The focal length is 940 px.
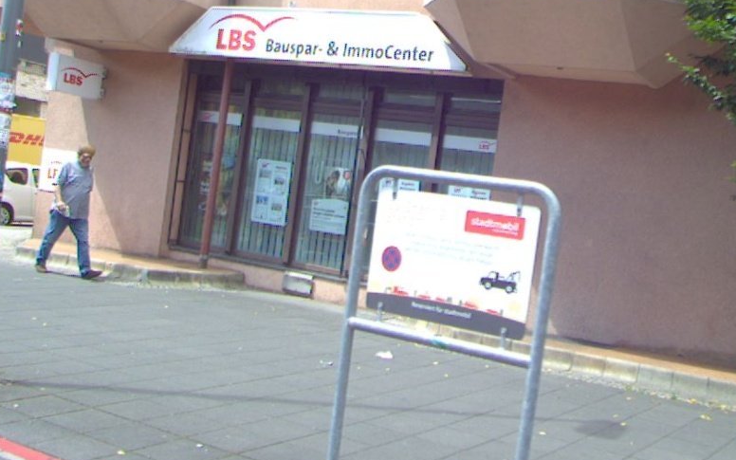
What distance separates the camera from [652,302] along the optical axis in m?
9.78

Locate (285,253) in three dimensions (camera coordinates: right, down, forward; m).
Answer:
(-1.10, 0.31, 12.80)

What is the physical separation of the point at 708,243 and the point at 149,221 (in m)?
7.91

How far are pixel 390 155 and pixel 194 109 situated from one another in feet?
10.6

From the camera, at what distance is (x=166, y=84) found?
1375 cm

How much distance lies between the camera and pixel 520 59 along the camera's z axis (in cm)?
965

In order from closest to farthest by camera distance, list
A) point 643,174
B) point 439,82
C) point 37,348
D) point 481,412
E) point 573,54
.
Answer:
point 481,412, point 37,348, point 573,54, point 643,174, point 439,82

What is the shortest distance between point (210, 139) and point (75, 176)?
2517 millimetres

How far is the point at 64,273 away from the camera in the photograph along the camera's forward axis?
12488mm

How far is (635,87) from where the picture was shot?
9980 mm

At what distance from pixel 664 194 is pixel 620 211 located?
50 cm

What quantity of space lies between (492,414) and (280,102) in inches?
278

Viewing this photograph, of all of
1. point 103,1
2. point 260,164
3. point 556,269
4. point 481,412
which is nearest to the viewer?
point 556,269

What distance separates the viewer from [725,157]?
9433mm

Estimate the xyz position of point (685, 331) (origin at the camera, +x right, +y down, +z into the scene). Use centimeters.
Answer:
(333, 102, 957)

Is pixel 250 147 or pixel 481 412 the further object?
pixel 250 147

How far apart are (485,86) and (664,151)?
2.30 m

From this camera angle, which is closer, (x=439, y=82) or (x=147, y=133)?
(x=439, y=82)

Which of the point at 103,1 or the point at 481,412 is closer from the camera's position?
the point at 481,412

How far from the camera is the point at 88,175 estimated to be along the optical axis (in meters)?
12.2

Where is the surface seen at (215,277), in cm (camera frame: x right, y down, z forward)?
(-200, 61, 1265)

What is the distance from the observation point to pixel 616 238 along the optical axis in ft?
32.9

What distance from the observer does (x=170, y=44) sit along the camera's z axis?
13.1 meters
